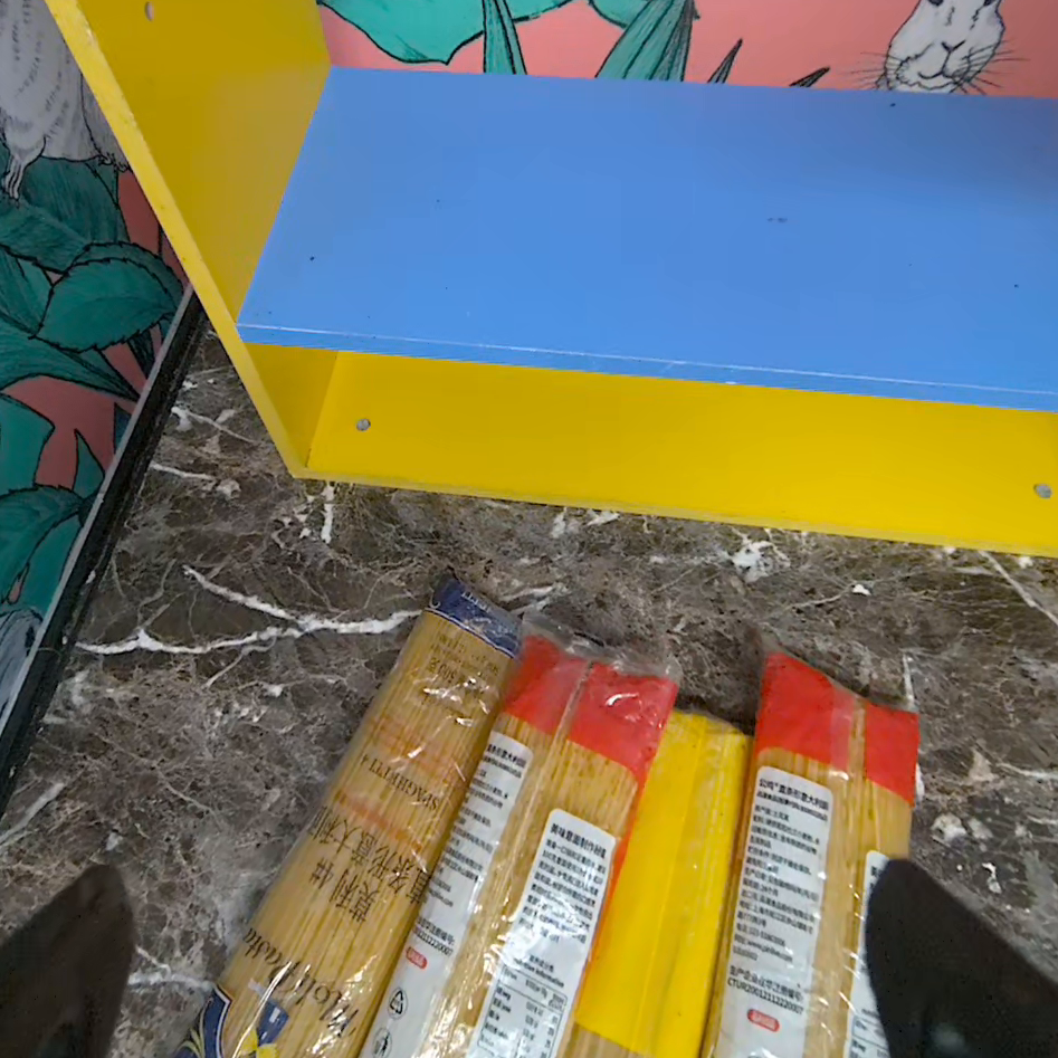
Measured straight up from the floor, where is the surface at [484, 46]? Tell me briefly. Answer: It's 12.3cm up.
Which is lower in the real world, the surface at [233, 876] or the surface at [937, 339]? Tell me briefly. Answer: It's the surface at [233, 876].
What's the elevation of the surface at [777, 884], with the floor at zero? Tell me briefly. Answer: Its height is 3.9cm.
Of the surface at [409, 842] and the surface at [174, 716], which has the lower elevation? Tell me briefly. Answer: It's the surface at [174, 716].
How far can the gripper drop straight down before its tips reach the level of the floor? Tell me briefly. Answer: I'd estimate 31.4cm.
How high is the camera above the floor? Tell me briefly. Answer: It's 42.1cm up.
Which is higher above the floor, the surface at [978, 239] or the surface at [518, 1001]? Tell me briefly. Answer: It's the surface at [978, 239].
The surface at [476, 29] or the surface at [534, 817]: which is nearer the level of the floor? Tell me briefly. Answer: The surface at [534, 817] is lower.
